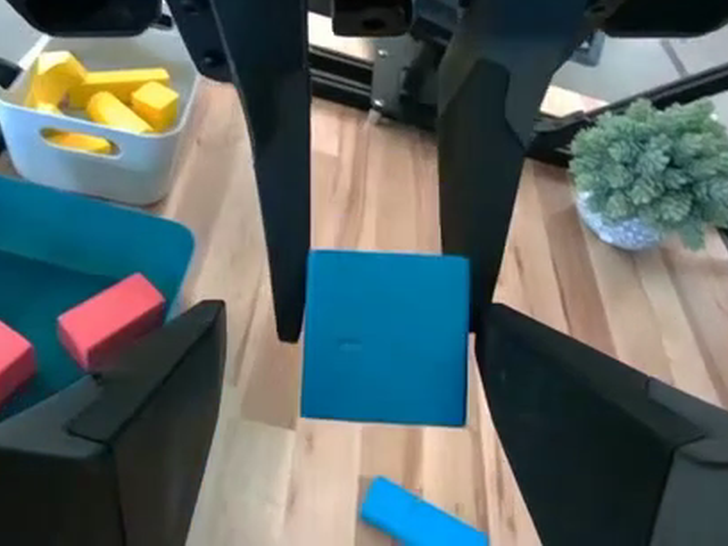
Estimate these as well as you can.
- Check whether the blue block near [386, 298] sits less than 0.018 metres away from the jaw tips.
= Yes
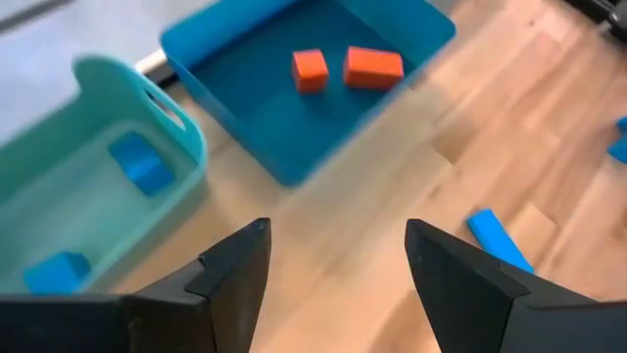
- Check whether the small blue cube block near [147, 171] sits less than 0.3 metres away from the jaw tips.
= Yes
